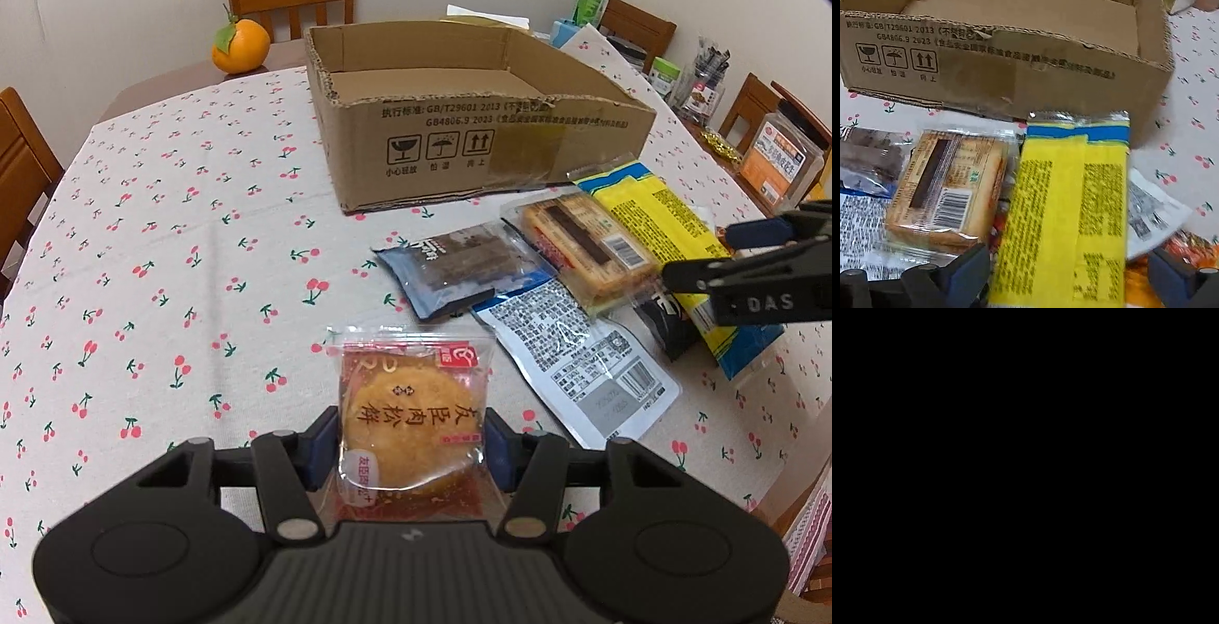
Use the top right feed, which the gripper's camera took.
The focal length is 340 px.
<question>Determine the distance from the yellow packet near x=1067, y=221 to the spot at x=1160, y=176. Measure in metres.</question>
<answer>Around 0.105 metres</answer>
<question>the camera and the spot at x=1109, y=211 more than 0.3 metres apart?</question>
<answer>No</answer>
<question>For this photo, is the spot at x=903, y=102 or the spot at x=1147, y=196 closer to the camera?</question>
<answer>The spot at x=1147, y=196</answer>
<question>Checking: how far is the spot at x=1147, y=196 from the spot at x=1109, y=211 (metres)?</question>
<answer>Around 0.040 metres</answer>
